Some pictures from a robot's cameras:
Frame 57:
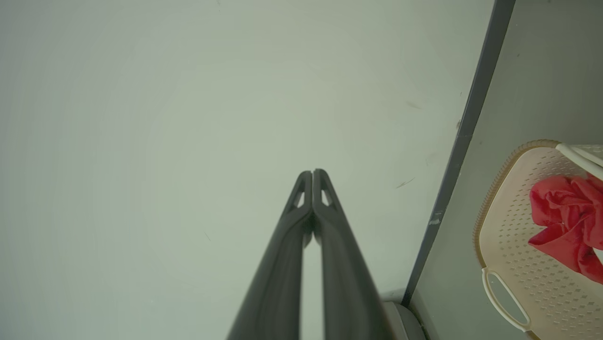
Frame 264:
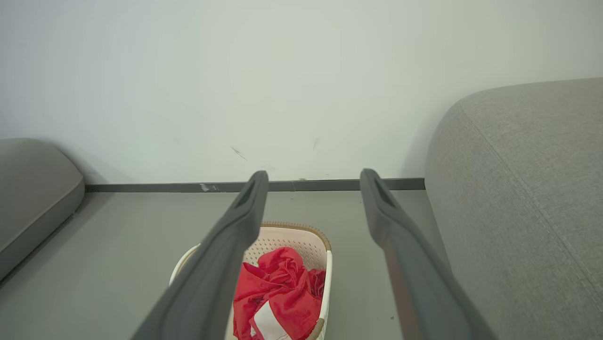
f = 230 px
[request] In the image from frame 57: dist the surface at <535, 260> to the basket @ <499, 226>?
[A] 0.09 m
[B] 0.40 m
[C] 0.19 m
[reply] [A]
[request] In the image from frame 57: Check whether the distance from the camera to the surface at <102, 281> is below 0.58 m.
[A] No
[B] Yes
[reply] [A]
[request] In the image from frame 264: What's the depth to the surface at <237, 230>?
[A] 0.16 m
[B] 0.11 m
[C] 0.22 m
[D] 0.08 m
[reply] [D]
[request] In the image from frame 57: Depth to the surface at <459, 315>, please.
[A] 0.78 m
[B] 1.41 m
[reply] [A]
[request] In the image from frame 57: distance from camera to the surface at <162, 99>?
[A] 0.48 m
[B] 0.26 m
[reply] [A]
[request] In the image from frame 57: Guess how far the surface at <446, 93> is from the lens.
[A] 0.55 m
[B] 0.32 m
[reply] [A]
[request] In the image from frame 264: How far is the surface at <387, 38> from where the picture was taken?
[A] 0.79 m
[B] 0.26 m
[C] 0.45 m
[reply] [C]
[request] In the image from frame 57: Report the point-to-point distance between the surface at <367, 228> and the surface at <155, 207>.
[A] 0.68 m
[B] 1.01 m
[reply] [A]
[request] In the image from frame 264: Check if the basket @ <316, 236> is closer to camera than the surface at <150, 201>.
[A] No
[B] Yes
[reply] [B]
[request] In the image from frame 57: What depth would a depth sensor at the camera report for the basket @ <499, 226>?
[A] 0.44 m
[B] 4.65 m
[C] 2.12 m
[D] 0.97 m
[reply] [A]
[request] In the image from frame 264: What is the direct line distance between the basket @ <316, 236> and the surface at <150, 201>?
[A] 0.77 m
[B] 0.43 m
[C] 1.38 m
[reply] [A]
